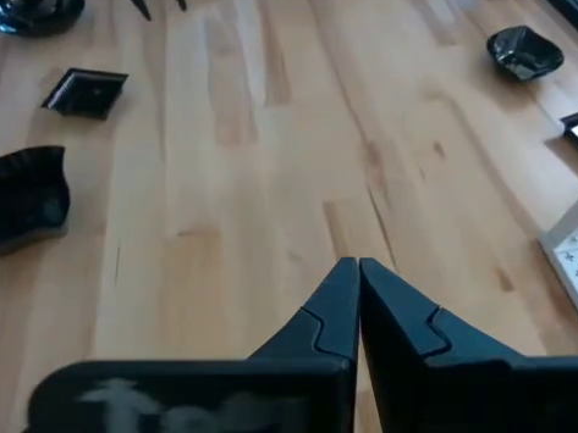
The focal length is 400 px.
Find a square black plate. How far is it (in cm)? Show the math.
Location: (84, 93)
Edge pixels: (52, 89), (118, 97)
Apparent span = sqrt((118 - 52)**2 + (97 - 89)**2) = 66 px
Actual span ~ 6.6 cm
Distance = focal length * actual span / apparent span = 400 * 6.6 / 66 = 40.0 cm
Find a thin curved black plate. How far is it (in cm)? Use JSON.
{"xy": [4, 193], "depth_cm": 31.5}
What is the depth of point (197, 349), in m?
0.27
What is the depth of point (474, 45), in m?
0.50
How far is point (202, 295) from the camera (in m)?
0.29
